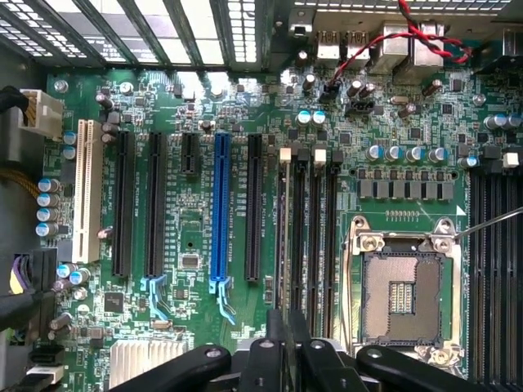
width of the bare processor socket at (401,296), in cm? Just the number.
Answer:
4.9
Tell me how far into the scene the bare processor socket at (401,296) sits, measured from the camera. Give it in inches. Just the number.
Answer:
8.0
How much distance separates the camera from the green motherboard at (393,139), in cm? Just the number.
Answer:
20.8
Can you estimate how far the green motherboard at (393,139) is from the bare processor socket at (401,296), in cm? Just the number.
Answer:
10.1
